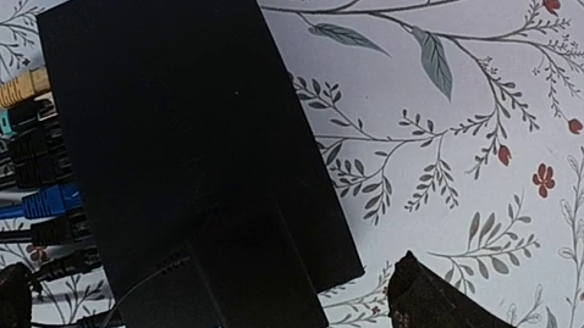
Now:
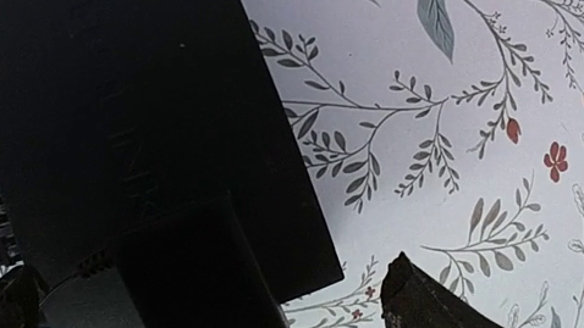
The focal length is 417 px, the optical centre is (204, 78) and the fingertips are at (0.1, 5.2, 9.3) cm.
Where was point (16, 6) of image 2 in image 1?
[97, 59]
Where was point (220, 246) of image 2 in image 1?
[272, 242]
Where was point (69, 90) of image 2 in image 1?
[145, 128]
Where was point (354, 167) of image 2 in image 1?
[371, 188]
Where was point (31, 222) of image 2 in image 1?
[110, 234]
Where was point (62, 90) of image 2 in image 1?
[139, 128]
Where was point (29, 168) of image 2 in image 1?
[111, 190]
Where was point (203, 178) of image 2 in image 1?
[254, 195]
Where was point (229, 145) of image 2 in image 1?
[274, 170]
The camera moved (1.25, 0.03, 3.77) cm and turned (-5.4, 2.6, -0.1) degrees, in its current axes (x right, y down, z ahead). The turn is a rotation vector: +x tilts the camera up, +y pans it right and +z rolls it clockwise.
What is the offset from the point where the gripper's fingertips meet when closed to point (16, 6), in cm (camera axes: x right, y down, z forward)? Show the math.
Match in image 1: (97, 59)
Lens distortion: too large to triangulate
Depth by eye ≈ 13.7 cm
Right of the camera ≈ -6.7 cm
Down from the camera ≈ -2.5 cm
Offset = (right, down, depth) - fingertips = (-6.7, -2.5, 13.7) - (0.1, 5.2, 9.3) = (-6.8, -7.7, 4.4) cm
If I closed now, would that point be between the fingertips? no
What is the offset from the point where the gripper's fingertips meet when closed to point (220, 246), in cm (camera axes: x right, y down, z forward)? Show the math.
Match in image 1: (272, 242)
Lens distortion: small
With the camera's turn undone = (272, 242) rotated by (5.4, -2.6, 0.1) degrees = (251, 197)
Shift in y = 197 - 246 = -49 px
Pixels from centre = 197 - 78 = 119 px
Depth = (focal length * move down - pixels from centre * move ahead) / shift = (417 * 0.03 - 119 * 3.77) / (-49) = (12.51 - 448.63) / (-49) = -436.12 / (-49) = 8.9 cm
Right of the camera ≈ 0.4 cm
Down from the camera ≈ 3.8 cm
Offset = (right, down, depth) - fingertips = (0.4, 3.8, 8.9) - (0.1, 5.2, 9.3) = (0.3, -1.4, -0.4) cm
If I closed now, would that point be between the fingertips? maybe
